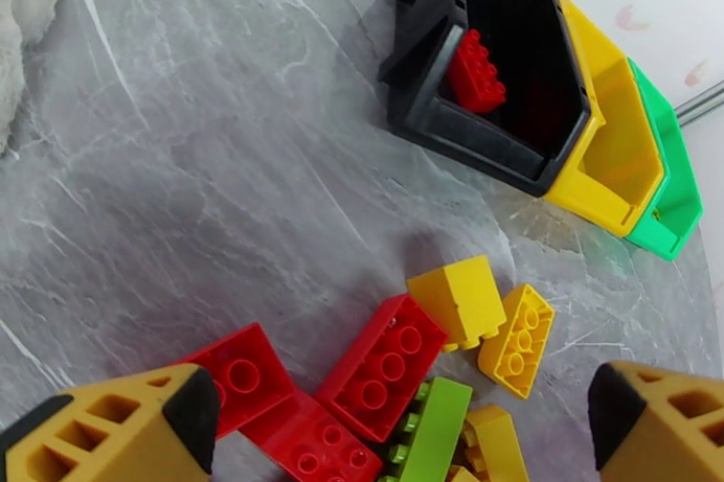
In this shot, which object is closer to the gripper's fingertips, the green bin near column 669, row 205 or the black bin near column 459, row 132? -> The black bin
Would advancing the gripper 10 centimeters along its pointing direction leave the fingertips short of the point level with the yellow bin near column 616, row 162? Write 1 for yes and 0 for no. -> 1
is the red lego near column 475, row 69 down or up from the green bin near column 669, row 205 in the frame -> Up
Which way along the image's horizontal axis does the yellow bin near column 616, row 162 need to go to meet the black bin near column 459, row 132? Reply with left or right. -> Left
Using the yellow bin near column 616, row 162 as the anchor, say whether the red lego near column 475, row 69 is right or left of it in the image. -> Left
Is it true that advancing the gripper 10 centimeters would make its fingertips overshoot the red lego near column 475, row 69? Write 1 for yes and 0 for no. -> 0
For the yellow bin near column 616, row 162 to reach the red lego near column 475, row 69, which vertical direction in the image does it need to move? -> Up
